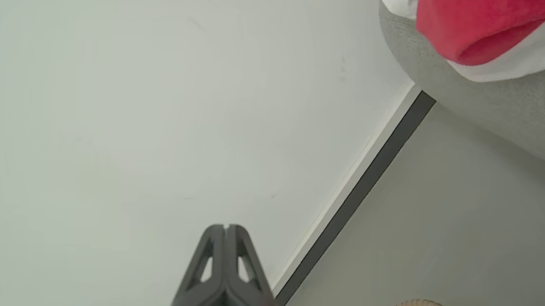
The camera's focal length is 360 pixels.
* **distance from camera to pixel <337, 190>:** 80.5 centimetres
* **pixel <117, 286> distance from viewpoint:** 80.2 centimetres
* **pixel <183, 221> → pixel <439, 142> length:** 54.1 centimetres
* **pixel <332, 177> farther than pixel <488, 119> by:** 45.4 centimetres
